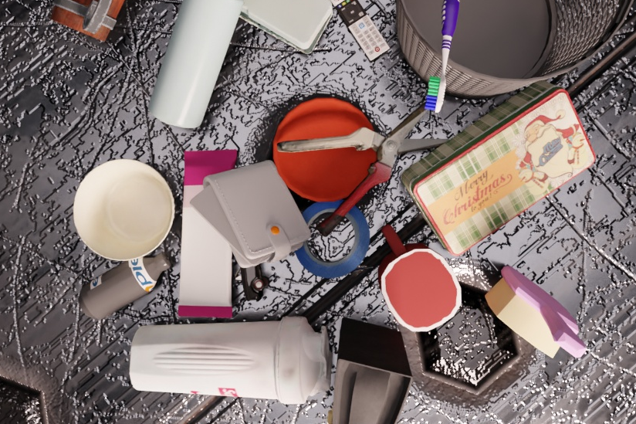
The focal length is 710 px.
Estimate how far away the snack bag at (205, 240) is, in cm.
83.8
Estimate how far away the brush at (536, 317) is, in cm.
72.4
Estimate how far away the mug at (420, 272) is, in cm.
79.5
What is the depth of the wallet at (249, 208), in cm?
79.8
